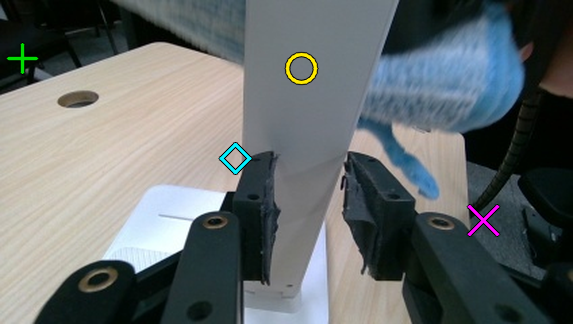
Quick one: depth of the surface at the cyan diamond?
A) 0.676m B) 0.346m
B
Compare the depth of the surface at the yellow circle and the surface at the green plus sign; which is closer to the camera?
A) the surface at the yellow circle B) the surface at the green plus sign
A
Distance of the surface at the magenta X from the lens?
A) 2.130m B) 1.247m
B
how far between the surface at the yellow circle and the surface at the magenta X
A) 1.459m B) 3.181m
A
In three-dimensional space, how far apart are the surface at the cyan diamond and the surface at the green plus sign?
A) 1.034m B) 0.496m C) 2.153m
A
